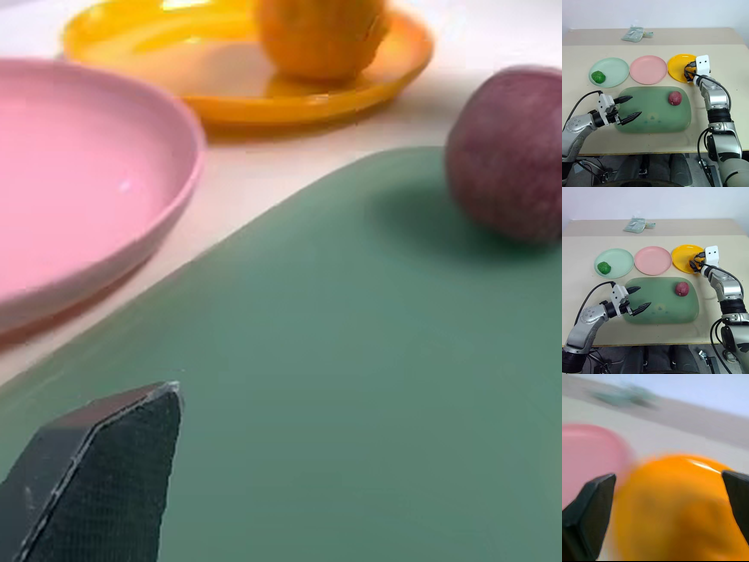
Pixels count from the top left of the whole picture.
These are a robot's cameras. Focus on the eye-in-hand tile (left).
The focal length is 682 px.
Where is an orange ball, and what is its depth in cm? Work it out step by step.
Position in the image: (322, 11)
Endpoints: (256, 18), (386, 18)
Apparent size = 386 − 256 = 130 px
Physical size ≈ 6.7 cm
Distance = focal length × physical size / apparent size = 682 × 6.7 / 130 = 35.1 cm
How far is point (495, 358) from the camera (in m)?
0.203
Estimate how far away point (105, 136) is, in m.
0.297
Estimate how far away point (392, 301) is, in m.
0.223
